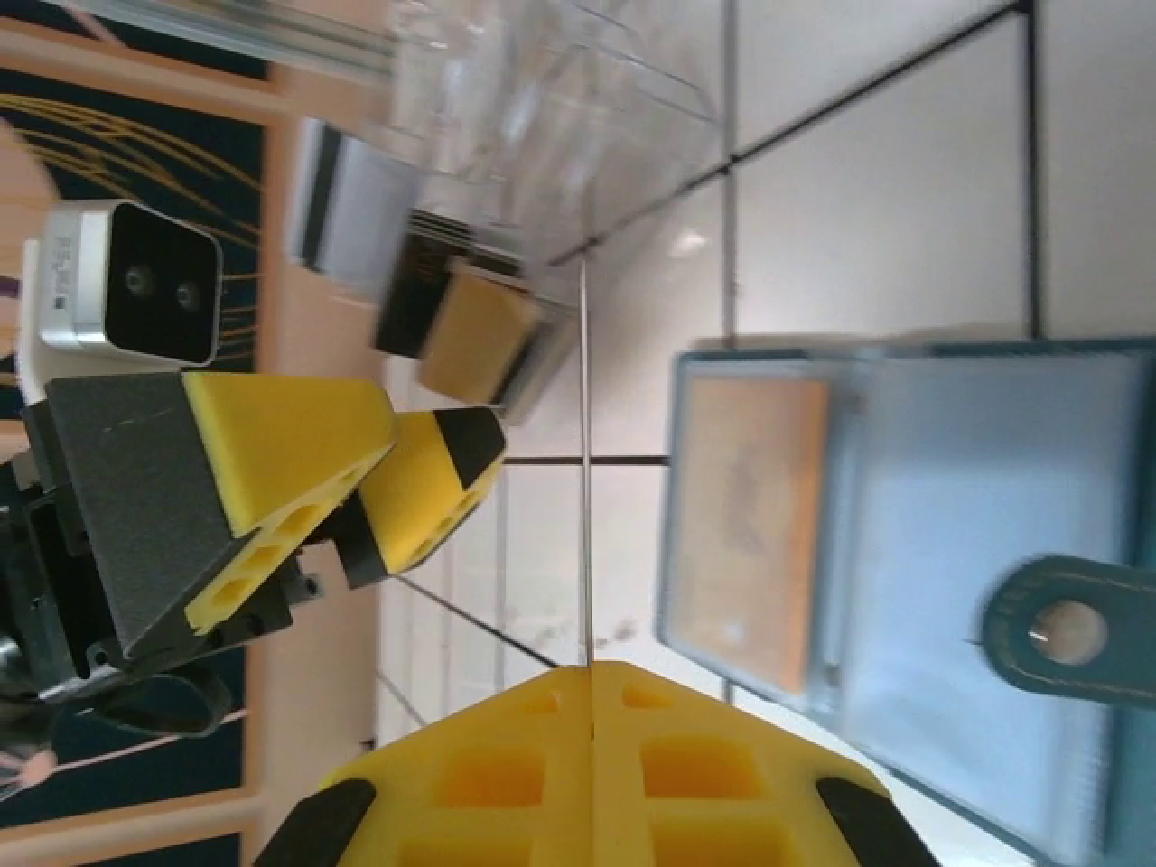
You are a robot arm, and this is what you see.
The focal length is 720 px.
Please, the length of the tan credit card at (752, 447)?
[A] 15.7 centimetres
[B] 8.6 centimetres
B
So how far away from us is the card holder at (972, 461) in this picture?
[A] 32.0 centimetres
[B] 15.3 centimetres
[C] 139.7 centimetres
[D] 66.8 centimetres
B
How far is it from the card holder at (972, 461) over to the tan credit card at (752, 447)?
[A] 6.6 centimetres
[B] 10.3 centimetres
A
